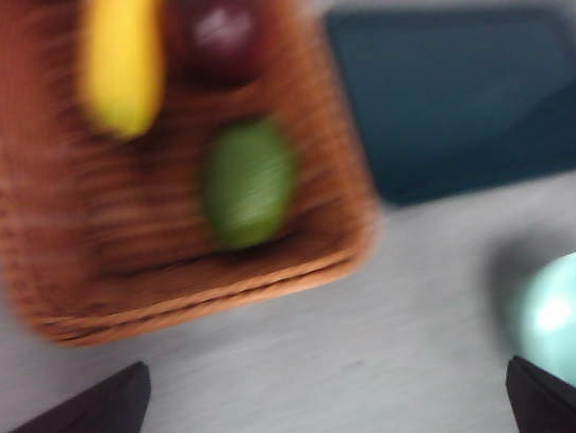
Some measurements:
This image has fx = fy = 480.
Q1. After rotating this photo by 180 degrees, is the banana to the right or left of the dark red round fruit at pixel [217, 36]?
A1. Right

Q2. Going by the picture, should the banana be shifted left or right to make it less off-centre?
A2. Right

